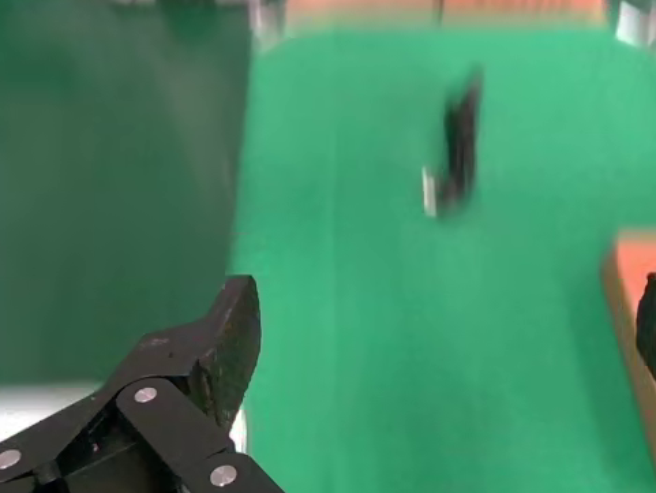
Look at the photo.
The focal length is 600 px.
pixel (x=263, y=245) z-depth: 573 mm
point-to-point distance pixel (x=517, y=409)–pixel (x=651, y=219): 250 mm
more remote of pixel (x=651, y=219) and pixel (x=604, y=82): pixel (x=604, y=82)
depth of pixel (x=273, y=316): 533 mm
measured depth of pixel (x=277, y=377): 503 mm
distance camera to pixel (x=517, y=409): 472 mm
